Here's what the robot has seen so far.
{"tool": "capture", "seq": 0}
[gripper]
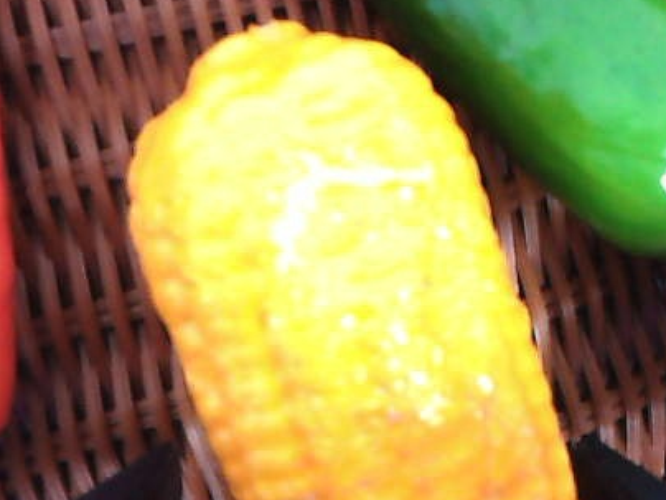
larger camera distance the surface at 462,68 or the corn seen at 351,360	the surface at 462,68
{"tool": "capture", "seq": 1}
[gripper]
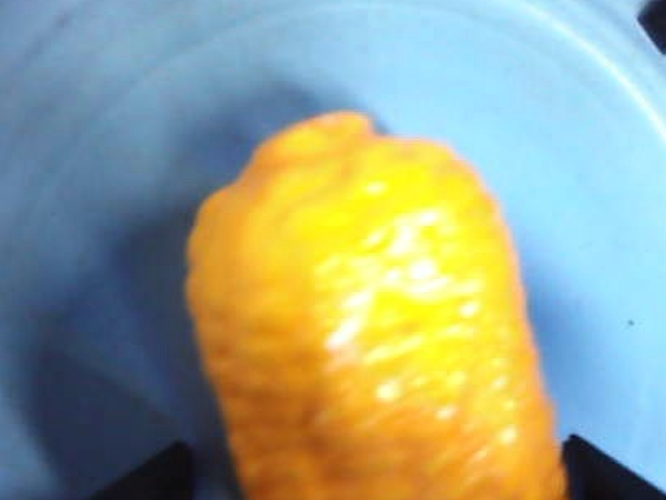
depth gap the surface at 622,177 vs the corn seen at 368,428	2.4 inches
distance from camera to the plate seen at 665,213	6.1 inches
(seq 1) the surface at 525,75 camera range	5.8 inches
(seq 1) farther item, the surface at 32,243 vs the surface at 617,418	the surface at 617,418
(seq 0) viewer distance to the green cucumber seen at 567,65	4.2 inches
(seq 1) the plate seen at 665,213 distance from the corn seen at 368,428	3.7 inches
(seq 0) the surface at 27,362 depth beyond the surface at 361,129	2.0 inches
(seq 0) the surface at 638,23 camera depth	4.1 inches
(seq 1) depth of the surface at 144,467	4.3 inches
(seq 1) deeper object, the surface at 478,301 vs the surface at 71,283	the surface at 71,283
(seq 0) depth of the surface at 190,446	5.5 inches
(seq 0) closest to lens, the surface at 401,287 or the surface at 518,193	the surface at 401,287
